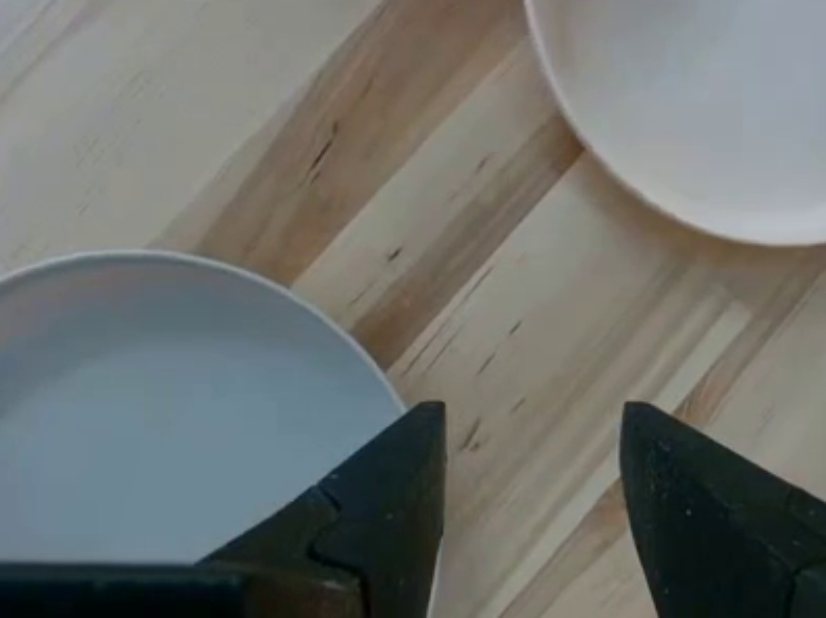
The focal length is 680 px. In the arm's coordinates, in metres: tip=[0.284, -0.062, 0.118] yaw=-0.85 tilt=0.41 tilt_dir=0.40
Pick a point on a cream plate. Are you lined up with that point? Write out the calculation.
Cream plate: at (84, 435)
Going straight down, the gripper lands at: (461, 387)
Gap right in the image ≈ -0.127 m
Gap up in the image ≈ -0.015 m
Image right, in the arm's axes = (cos(yaw), sin(yaw)) = (cos(-0.85), sin(-0.85)) = (0.660, -0.751)
Image up, in the arm's axes = (-sin(yaw), cos(yaw)) = (0.751, 0.660)
Move = gap right × image right + gap up × image up = -0.127 × (0.660, -0.751) + (-0.015) × (0.751, 0.660) = (-0.095, 0.085) m
Goal = tip + move = (0.284, -0.062) + (-0.095, 0.085) = (0.189, 0.023) m
Distance to move = √((-0.095)² + 0.085²) = 0.127 m
Lined up (within 0.02 m)? 0.127 ≥ 0.02, so no
